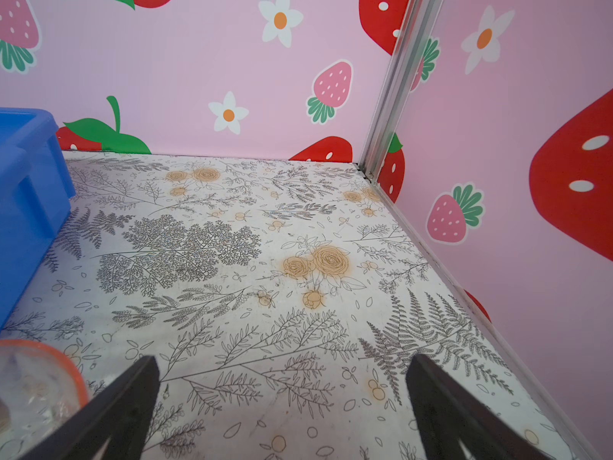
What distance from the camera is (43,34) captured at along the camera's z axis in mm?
300

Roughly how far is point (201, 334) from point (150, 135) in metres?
0.352

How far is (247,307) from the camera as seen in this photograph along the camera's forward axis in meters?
0.225

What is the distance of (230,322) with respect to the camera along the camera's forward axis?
21.1 cm

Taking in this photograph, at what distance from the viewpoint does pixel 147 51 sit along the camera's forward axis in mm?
340

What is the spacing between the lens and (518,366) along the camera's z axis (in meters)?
0.254

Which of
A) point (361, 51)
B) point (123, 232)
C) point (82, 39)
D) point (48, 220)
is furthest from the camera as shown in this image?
point (361, 51)

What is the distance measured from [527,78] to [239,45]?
351mm

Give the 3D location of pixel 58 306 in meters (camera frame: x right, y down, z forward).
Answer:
(-0.197, 0.057, 0.188)

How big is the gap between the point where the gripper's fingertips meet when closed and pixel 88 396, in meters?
0.100

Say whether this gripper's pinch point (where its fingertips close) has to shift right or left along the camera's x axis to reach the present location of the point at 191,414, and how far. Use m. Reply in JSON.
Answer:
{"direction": "left", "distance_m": 0.064}

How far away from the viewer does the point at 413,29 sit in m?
0.399

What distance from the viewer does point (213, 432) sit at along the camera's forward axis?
157mm

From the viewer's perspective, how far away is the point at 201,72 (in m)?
0.374

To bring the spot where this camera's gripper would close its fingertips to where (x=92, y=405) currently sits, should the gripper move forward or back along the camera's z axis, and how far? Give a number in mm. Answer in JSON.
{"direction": "back", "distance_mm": 29}

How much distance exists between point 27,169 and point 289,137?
36.7 cm

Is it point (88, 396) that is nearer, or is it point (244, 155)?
point (88, 396)

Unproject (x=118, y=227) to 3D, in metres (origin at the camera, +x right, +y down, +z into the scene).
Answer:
(-0.203, -0.002, 0.260)

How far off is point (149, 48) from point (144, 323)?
1.164 feet

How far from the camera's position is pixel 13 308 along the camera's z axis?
0.179 meters

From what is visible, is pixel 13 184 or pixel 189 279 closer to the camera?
pixel 13 184

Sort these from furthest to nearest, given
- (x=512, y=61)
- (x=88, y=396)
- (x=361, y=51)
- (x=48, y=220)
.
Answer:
(x=361, y=51) > (x=512, y=61) > (x=48, y=220) > (x=88, y=396)

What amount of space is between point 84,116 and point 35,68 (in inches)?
2.82

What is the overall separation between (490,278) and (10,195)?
452 millimetres

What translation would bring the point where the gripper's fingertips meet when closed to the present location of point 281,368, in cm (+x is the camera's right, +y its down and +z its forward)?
(-1.0, 4.8, 9.9)

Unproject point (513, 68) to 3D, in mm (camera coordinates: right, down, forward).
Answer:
(215, -159, 290)

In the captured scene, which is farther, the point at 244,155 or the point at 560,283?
the point at 244,155
